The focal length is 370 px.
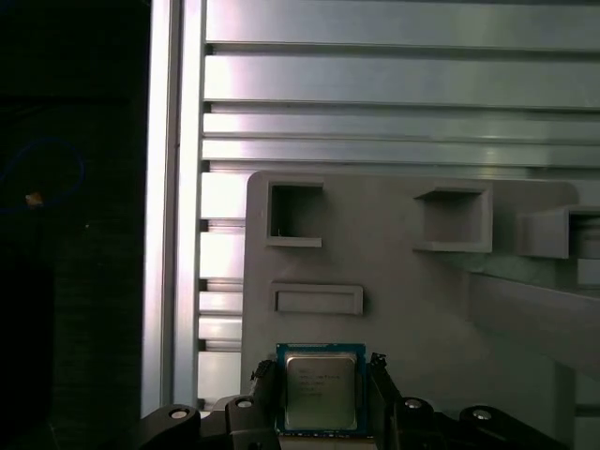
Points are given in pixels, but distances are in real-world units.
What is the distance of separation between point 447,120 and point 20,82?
1.354 m

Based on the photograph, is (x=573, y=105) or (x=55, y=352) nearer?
(x=573, y=105)

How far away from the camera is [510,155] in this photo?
249 mm

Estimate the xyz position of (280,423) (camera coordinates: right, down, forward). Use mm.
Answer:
(-7, 80, 153)

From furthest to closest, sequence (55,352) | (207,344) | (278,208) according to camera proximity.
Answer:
(55,352)
(207,344)
(278,208)

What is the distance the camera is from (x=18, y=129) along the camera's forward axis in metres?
1.125

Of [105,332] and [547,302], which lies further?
[105,332]

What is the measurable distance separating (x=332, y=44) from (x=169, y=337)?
228 mm

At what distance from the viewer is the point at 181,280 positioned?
0.250 m

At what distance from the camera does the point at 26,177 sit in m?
1.122

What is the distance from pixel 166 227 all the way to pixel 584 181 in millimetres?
284

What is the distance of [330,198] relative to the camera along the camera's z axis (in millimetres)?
242

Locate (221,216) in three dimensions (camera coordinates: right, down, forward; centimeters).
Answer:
(-5.2, -0.9, 25.0)

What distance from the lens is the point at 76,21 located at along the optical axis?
1.132m

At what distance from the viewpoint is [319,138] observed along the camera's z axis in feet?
0.825

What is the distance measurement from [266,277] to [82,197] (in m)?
1.091

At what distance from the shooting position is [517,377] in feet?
0.786
